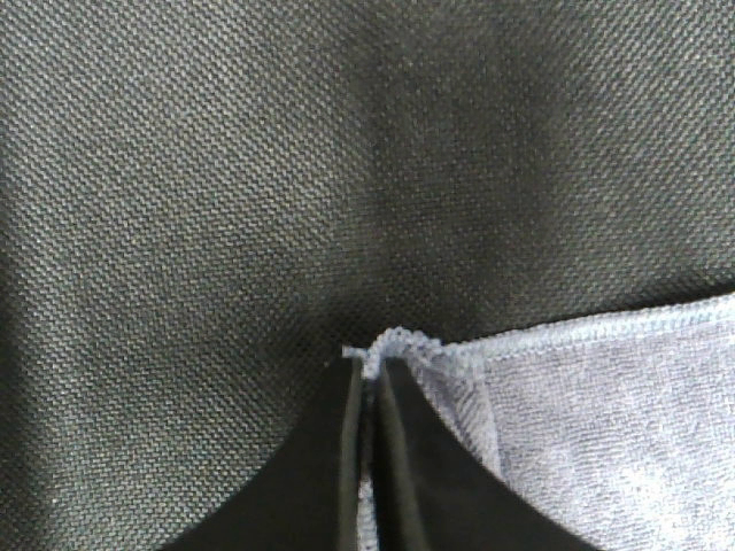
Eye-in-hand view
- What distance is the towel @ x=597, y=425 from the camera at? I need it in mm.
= 140
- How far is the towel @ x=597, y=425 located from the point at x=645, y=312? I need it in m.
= 0.030
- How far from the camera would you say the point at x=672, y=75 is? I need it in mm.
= 138
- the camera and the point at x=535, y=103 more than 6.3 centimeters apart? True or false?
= True
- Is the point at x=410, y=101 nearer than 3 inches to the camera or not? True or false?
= False
